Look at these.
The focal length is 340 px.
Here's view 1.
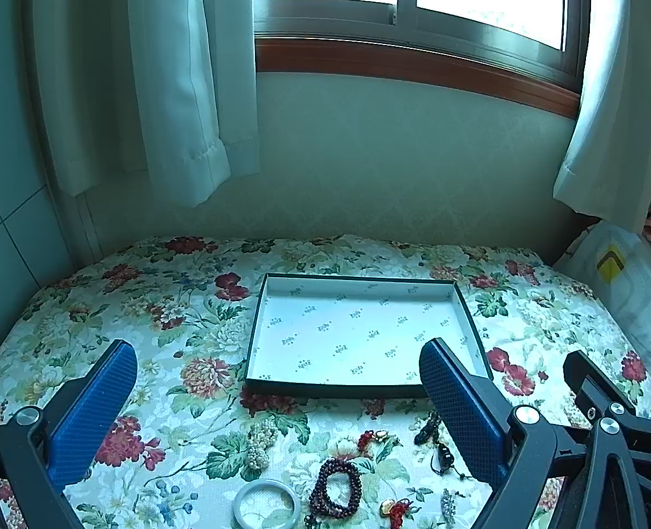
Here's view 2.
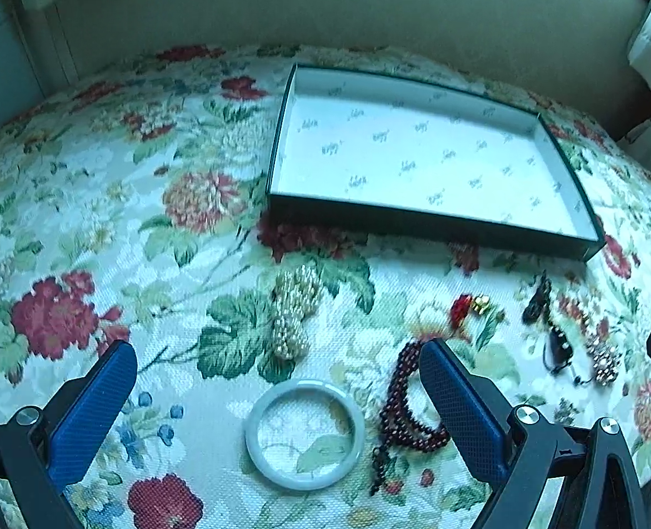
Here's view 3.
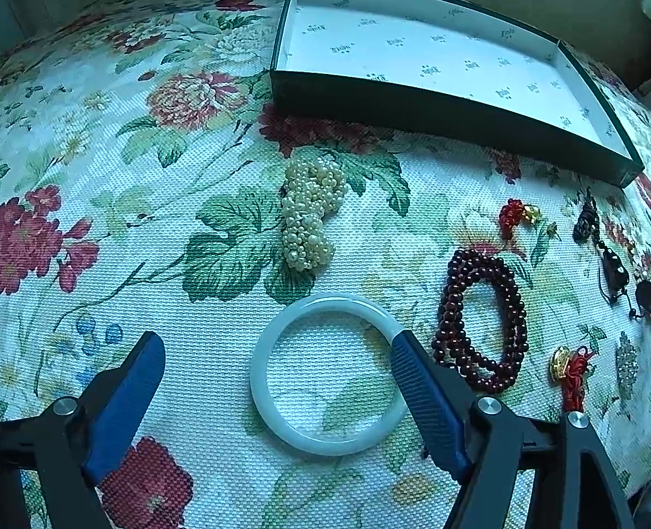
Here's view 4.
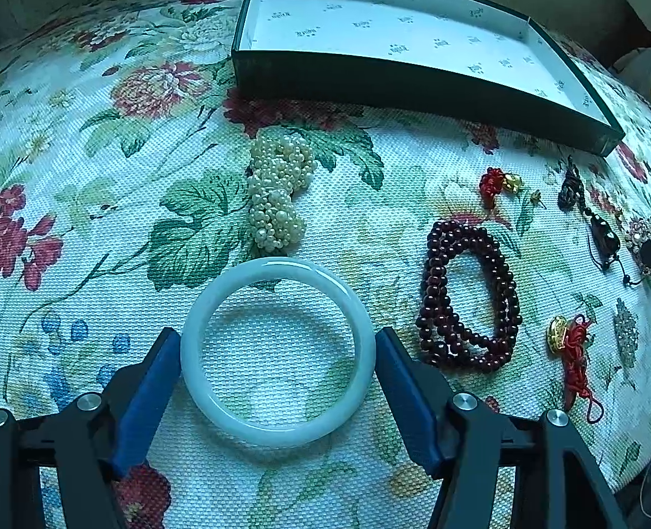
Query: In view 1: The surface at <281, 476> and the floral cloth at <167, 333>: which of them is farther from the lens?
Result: The floral cloth at <167, 333>
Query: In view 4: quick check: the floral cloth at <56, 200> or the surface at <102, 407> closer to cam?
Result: The surface at <102, 407>
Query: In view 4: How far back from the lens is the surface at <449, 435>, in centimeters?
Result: Around 7 centimetres
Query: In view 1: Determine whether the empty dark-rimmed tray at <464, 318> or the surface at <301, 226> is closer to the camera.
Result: The empty dark-rimmed tray at <464, 318>
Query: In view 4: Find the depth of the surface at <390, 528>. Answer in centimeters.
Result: Around 10 centimetres
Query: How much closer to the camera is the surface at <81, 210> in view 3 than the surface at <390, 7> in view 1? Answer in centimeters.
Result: 46 centimetres
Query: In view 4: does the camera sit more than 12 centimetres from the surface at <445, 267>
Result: Yes
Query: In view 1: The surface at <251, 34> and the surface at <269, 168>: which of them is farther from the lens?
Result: The surface at <269, 168>
